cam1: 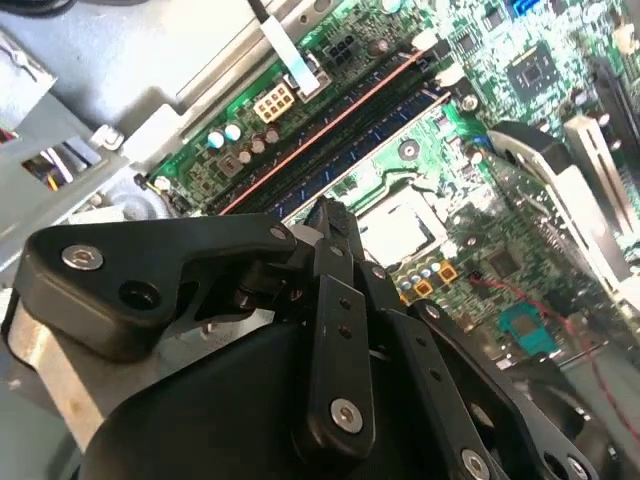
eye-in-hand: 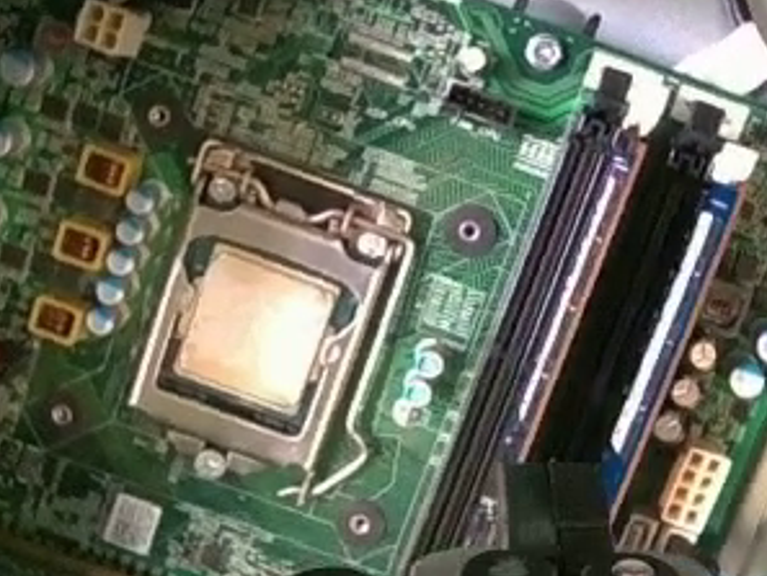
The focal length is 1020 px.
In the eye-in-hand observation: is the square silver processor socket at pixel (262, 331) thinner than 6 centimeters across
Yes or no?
yes

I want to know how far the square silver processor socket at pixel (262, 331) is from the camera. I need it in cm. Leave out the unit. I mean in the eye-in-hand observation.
23.2

